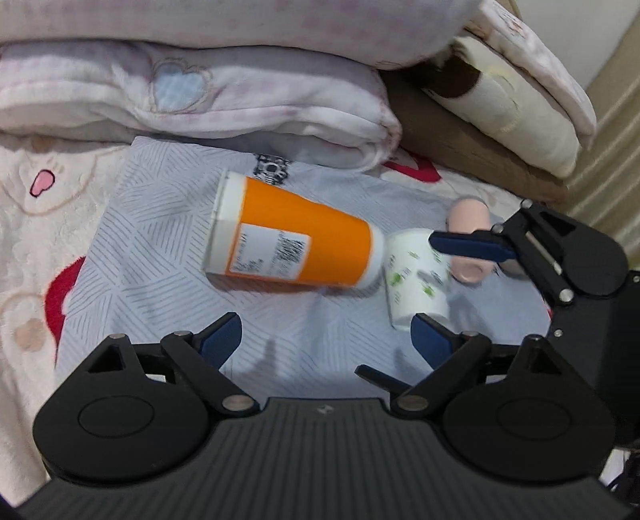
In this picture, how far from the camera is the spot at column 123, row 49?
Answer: 20.7 cm.
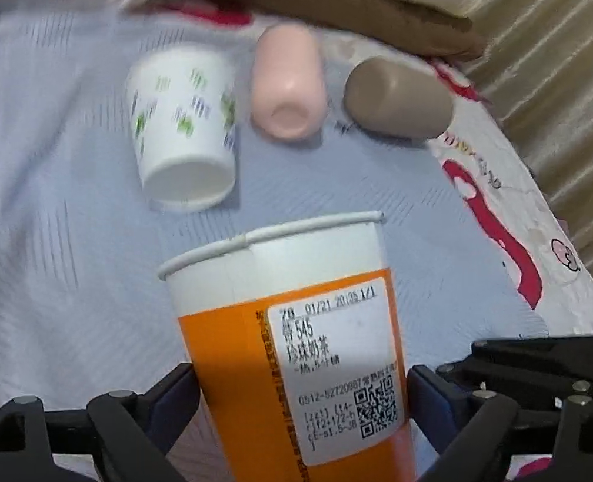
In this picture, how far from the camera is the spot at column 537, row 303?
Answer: 49.4 cm.
